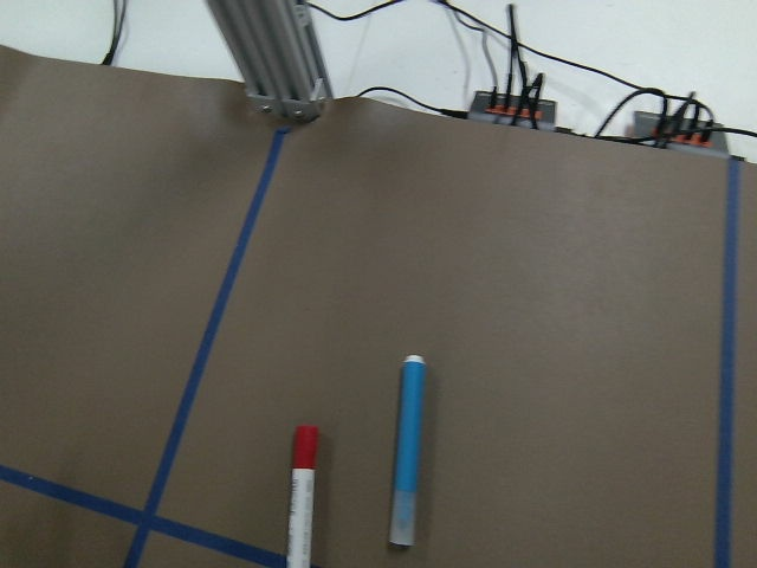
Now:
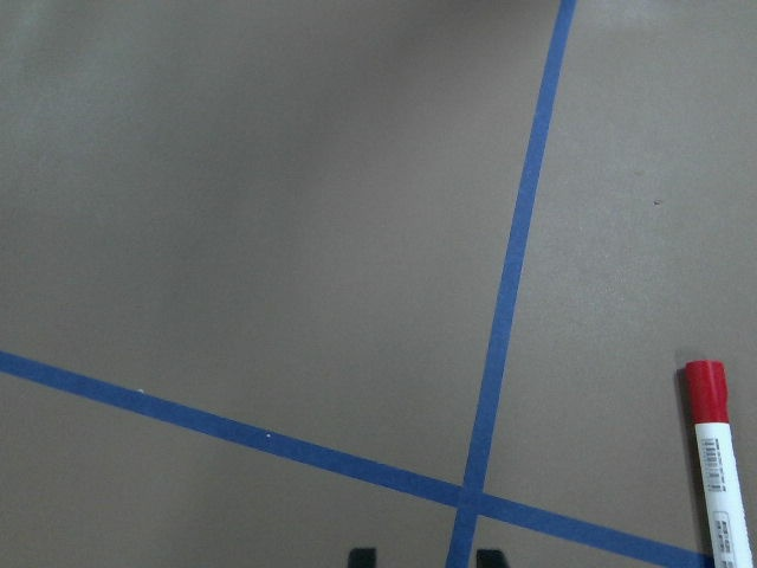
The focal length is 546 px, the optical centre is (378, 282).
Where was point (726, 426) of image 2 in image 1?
[310, 471]
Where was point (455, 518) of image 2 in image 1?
[135, 532]
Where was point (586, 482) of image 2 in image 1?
[221, 509]
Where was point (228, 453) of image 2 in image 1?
[7, 493]
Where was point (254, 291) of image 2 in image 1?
[35, 385]
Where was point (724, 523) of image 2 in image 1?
[290, 536]
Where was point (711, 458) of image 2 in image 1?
[292, 492]
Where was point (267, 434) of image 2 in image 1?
[31, 480]
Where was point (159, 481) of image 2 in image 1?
out of view
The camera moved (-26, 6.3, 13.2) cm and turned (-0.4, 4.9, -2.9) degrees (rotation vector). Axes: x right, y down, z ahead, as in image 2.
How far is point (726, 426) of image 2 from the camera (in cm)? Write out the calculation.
Same point in image 1: (310, 471)
Lens distortion: small
With the camera's turn undone = (310, 471) rotated by (0.4, -4.9, 2.9) degrees = (253, 465)
Disparity in x = 253 - 726 = -473 px
Pixels from centre = 253 - 378 = -125 px
Depth = (focal length * move right - pixels from centre * move ahead) / disparity = (546 * (-26) - (-125) * 13.2) / (-473) = (-14196 - (-1650)) / (-473) = -12546 / (-473) = 26.5 cm
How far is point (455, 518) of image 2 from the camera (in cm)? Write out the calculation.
Same point in image 1: (135, 532)
Lens distortion: small
With the camera's turn undone = (135, 532) rotated by (0.4, -4.9, 2.9) degrees = (65, 524)
Disparity in x = 65 - 455 = -390 px
Pixels from centre = 65 - 378 = -313 px
Depth = (focal length * move right - pixels from centre * move ahead) / disparity = (546 * (-26) - (-313) * 13.2) / (-390) = (-14196 - (-4131.6)) / (-390) = -10064.4 / (-390) = 25.8 cm
